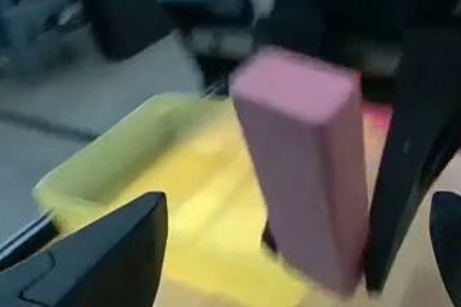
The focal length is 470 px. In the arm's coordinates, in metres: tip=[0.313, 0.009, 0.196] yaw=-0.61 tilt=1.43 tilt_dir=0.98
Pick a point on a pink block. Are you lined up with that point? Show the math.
Pink block: pixel (299, 165)
Spot straight below the gripper: (304, 215)
Gap right in the picture ≈ 0.000 m
Gap up in the picture ≈ 0.003 m
Picture right, in the arm's axes = (cos(yaw), sin(yaw)) = (cos(-0.61), sin(-0.61)) = (0.820, -0.573)
Picture up, in the arm's axes = (-sin(yaw), cos(yaw)) = (0.573, 0.820)
Move = gap right · picture right + gap up · picture up = 0.000 · (0.820, -0.573) + 0.003 · (0.573, 0.820) = (0.002, 0.002) m
Target = tip + move = (0.313, 0.009) + (0.002, 0.002) = (0.315, 0.011) m
Distance to move = √(0.002² + 0.002²) = 0.003 m
Lined up (within 0.02 m)? 0.003 < 0.02, so yes
